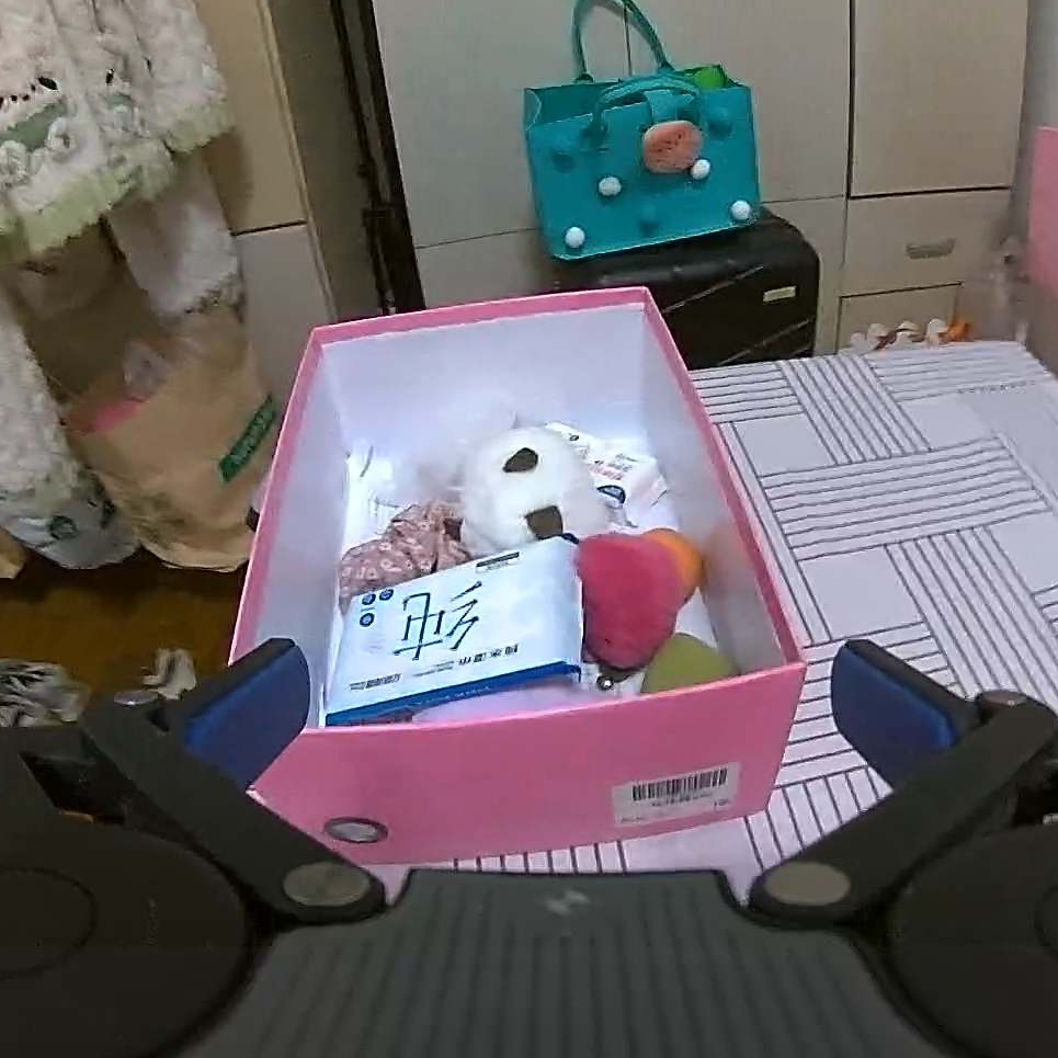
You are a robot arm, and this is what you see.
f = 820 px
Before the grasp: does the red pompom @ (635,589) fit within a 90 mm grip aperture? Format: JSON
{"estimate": true}
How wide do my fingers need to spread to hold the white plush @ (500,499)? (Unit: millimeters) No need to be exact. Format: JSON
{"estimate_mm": 66}
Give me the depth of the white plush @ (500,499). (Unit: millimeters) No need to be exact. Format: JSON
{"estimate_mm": 406}
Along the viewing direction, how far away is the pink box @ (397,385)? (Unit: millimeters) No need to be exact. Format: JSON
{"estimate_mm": 503}
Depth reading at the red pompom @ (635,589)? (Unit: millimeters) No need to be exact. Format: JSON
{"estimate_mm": 368}
